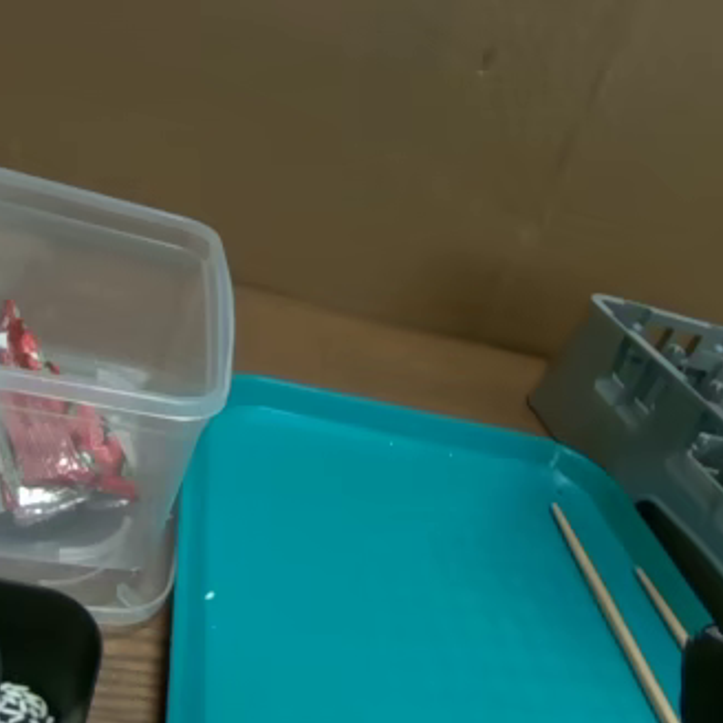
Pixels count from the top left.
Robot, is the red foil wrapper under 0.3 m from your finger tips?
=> yes
